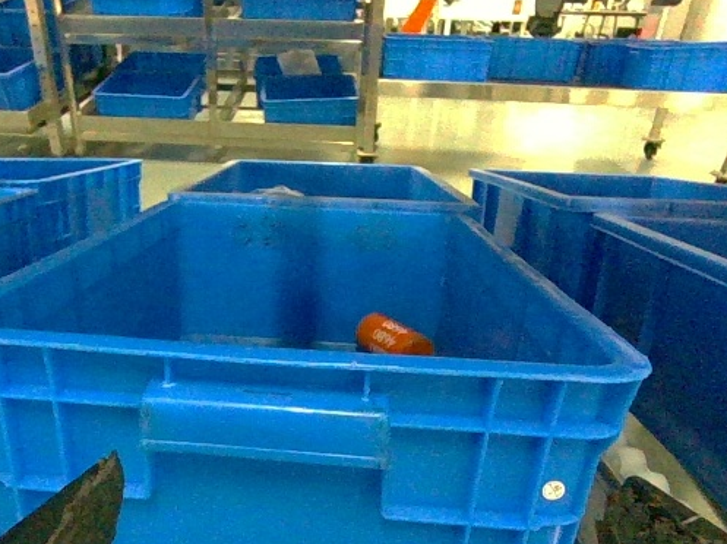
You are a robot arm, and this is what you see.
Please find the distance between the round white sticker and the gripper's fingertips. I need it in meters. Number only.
0.200
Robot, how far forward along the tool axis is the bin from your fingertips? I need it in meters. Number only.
0.129
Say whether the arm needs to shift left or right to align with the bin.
left
